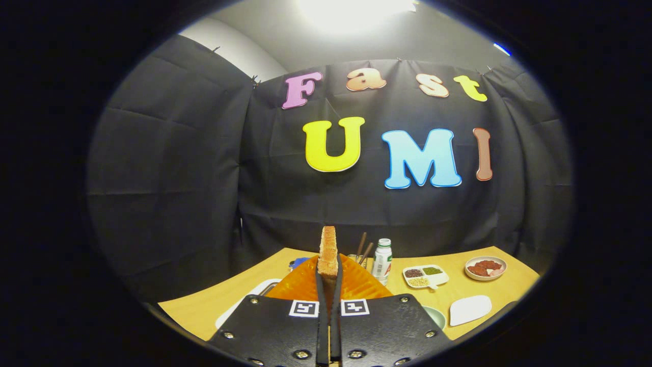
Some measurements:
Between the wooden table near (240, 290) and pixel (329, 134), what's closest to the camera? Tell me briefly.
The wooden table near (240, 290), I think.
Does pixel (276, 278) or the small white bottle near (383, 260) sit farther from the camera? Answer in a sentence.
That would be pixel (276, 278).
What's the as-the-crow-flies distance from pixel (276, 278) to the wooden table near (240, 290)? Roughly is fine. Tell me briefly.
Looks like 15 cm.
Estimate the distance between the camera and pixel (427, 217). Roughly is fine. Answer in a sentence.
The camera is 63 cm from pixel (427, 217).
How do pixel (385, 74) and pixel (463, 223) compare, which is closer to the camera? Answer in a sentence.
The nearer one is pixel (463, 223).
